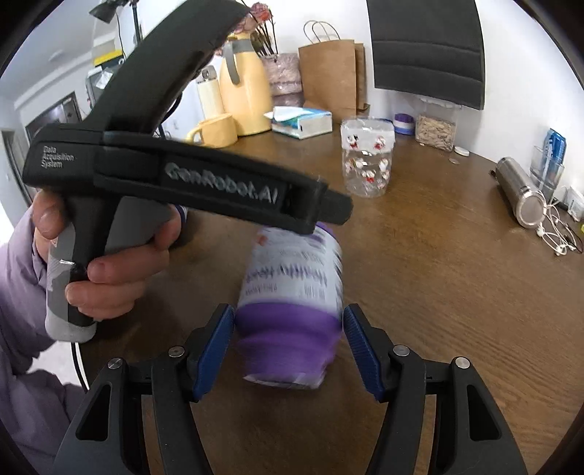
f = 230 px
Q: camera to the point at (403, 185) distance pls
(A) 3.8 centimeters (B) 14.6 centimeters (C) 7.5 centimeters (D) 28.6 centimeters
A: D
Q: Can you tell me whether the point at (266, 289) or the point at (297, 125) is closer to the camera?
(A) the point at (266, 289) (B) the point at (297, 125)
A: A
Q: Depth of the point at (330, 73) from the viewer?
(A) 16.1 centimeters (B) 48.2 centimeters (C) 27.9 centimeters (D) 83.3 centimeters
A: B
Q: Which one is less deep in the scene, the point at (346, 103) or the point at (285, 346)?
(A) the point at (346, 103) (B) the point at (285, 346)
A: B
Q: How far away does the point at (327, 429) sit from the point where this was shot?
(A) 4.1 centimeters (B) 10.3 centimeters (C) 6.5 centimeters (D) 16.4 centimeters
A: B
